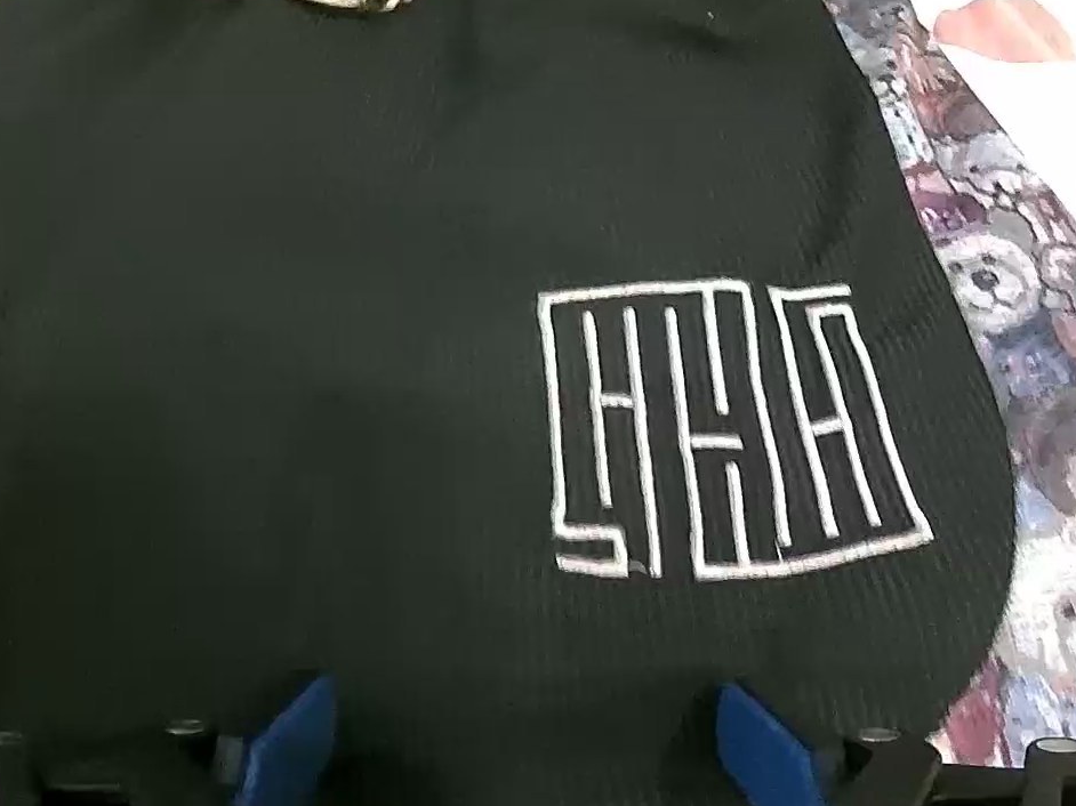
For the white maze-like emblem near (666, 376) to end up at the black garment near (178, 329), does it shift right or left?

left

I need to know whether the white maze-like emblem near (666, 376) is narrow enough for fingers that open to 0.1 meters. Is it?

yes

